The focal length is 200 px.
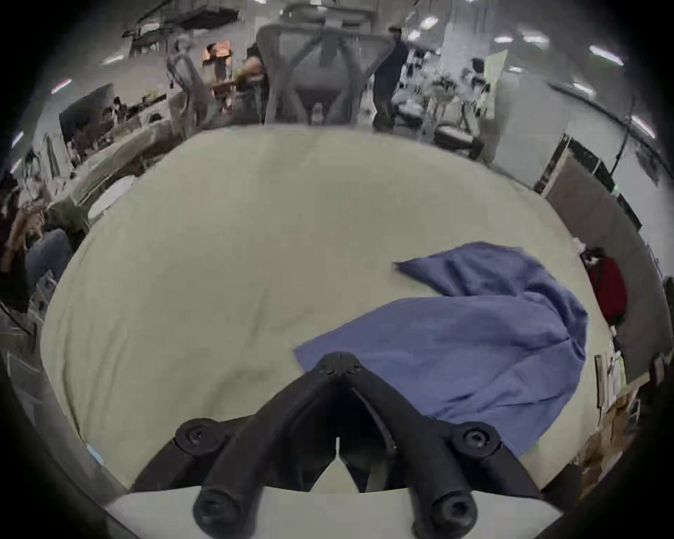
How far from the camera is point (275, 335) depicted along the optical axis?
21.2cm

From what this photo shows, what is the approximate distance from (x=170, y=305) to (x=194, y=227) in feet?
0.52

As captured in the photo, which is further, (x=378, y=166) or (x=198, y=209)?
(x=378, y=166)

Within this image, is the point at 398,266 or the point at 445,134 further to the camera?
the point at 445,134

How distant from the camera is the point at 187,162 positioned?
1.573 ft

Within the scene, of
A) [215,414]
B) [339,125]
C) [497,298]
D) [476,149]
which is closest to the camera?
[215,414]

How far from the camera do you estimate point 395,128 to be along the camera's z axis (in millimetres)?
2501

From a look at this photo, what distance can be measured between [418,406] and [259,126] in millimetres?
1022

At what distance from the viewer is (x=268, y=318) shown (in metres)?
0.22

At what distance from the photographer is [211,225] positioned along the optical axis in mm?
306

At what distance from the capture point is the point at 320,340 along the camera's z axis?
8.36 inches

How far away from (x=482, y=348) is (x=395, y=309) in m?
0.14

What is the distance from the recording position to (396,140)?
673mm

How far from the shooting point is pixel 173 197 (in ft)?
1.18

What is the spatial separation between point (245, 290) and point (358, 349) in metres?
0.16

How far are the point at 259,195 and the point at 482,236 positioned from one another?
483mm

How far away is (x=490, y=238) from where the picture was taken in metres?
0.36

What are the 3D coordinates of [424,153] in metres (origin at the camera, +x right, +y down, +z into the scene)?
(0.326, -0.436, 0.622)

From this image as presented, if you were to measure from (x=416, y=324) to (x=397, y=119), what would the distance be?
3.60 m

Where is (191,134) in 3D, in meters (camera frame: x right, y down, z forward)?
(-0.964, -0.896, 0.885)

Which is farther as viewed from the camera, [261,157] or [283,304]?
[261,157]

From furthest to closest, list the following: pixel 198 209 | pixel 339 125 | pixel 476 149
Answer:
pixel 476 149
pixel 339 125
pixel 198 209

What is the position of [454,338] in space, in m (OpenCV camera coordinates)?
(0.149, 0.088, 0.217)
